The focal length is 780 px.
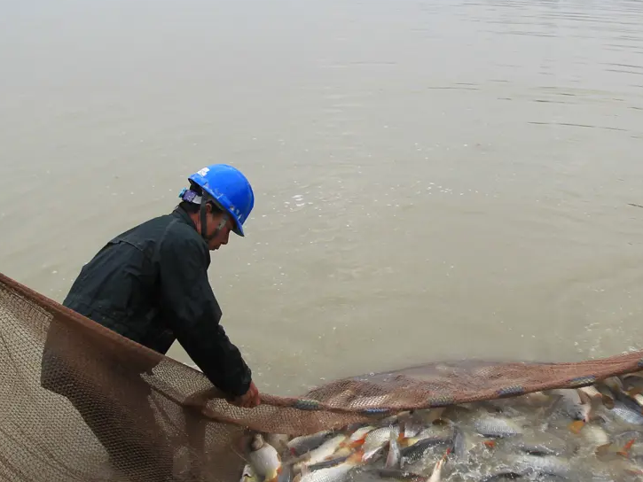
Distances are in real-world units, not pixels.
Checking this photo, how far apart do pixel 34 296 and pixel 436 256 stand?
4.75 m

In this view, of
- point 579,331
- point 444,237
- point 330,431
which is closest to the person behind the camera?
point 330,431

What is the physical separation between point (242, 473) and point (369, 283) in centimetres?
314

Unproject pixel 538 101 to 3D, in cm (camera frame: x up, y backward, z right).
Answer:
(215, -1181, 336)

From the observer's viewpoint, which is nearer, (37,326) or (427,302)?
(37,326)

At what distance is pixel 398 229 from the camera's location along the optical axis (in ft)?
26.5

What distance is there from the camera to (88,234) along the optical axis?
7883 mm

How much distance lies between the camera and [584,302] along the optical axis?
664 cm

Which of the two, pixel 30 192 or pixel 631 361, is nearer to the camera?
pixel 631 361

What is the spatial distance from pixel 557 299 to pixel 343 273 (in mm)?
1960

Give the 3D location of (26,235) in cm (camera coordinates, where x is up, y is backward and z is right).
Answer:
(6, -787, -281)

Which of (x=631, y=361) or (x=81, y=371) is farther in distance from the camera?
(x=631, y=361)

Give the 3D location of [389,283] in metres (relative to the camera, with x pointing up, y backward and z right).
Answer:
(-0.39, -7.13, 0.64)

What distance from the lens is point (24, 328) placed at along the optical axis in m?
3.55

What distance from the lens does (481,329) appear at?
6.41 m

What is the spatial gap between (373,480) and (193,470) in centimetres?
95

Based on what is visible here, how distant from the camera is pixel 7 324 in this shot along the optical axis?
139 inches

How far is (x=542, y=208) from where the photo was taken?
27.4 ft

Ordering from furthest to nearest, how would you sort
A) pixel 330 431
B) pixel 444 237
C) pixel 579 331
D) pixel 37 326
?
pixel 444 237 → pixel 579 331 → pixel 330 431 → pixel 37 326

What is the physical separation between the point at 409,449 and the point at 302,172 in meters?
5.43

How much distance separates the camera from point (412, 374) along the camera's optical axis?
566 centimetres

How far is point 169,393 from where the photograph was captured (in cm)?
386

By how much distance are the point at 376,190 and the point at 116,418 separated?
18.4ft
